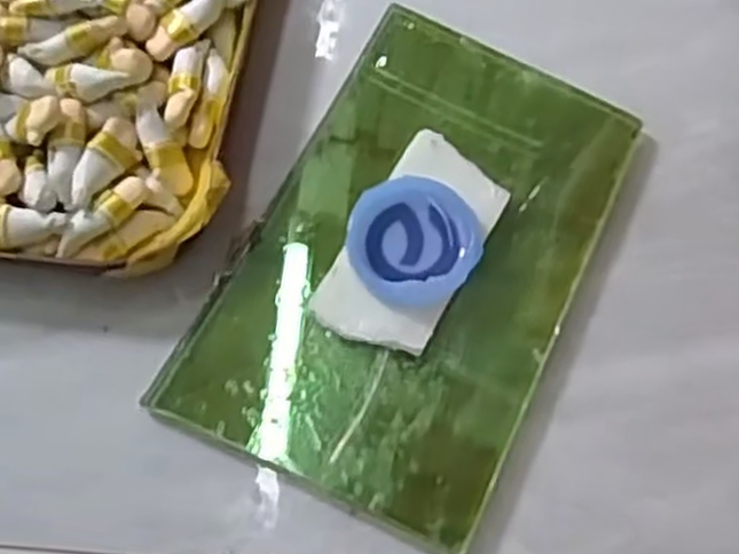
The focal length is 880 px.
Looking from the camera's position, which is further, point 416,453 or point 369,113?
point 369,113

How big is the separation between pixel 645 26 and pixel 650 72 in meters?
0.01

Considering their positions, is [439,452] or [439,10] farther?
[439,10]

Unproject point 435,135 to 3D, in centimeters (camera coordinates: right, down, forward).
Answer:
(1.4, -3.0, 18.9)

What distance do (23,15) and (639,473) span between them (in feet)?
0.52

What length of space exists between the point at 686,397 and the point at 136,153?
0.12 metres

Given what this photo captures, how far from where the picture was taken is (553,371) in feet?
0.58

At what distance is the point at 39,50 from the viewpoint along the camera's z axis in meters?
0.19

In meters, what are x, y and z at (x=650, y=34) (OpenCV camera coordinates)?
(0.066, -0.057, 0.205)

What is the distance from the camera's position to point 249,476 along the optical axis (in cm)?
17.3

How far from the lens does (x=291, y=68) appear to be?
0.21 meters

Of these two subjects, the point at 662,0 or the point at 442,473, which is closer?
the point at 442,473

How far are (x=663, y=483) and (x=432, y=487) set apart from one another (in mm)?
45

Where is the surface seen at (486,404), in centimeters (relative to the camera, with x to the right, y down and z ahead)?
(2.3, 2.5, 17.3)

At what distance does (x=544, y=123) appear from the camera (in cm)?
19.1

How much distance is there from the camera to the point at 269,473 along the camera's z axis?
17.3cm

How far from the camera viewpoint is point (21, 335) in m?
0.18

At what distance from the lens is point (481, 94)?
0.638 feet

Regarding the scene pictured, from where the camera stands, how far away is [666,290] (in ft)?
0.60

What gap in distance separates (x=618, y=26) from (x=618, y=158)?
0.122ft

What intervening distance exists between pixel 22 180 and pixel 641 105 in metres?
0.14
